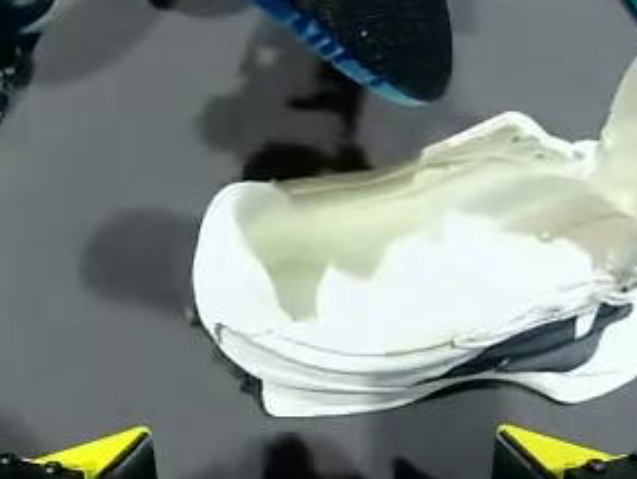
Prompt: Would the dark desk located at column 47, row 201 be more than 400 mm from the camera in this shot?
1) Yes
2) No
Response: 2

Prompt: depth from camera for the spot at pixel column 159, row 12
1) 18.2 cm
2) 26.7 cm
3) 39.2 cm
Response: 3

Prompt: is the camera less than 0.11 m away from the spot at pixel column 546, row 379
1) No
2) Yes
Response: 1

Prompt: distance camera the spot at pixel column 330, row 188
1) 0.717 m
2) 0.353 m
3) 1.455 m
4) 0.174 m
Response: 4

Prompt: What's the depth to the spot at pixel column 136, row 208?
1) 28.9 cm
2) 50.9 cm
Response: 1

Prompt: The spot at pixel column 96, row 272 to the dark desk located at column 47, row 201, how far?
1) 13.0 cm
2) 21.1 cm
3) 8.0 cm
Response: 3

